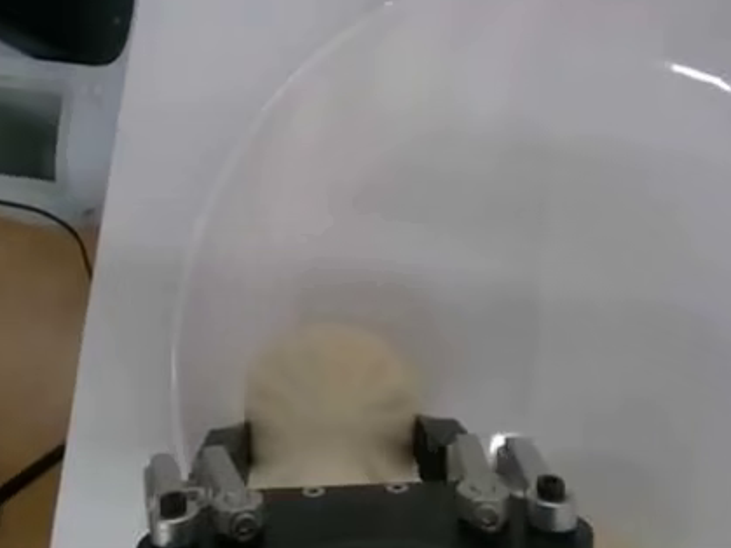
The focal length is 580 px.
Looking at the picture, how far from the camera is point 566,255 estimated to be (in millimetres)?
246

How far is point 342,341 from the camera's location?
0.235m

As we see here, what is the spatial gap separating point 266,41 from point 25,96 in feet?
2.162

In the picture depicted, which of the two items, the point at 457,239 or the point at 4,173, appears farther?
the point at 4,173

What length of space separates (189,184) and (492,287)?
0.450 ft

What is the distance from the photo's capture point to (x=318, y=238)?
0.238 metres

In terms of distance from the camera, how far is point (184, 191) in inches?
9.73

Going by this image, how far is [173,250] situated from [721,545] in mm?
255

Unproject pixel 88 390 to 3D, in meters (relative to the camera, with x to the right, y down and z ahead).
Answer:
(-0.121, 0.050, 0.236)

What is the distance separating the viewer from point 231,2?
0.257m

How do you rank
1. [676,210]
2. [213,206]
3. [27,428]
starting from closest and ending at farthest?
[213,206]
[676,210]
[27,428]

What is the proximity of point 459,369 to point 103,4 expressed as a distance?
750 millimetres

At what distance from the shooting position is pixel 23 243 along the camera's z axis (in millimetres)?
960

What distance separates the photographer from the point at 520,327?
24.4 cm

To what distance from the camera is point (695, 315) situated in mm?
246

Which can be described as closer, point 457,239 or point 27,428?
point 457,239

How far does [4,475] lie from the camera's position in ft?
3.042

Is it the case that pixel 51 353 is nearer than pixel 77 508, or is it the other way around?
pixel 77 508

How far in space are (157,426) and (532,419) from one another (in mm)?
158

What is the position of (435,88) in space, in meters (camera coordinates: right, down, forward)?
(0.027, -0.074, 0.238)

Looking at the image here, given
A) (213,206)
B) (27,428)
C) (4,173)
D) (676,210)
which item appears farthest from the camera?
(27,428)

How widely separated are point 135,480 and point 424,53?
214 millimetres

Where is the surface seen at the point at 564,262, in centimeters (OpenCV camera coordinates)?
(8.1, -0.4, 24.6)
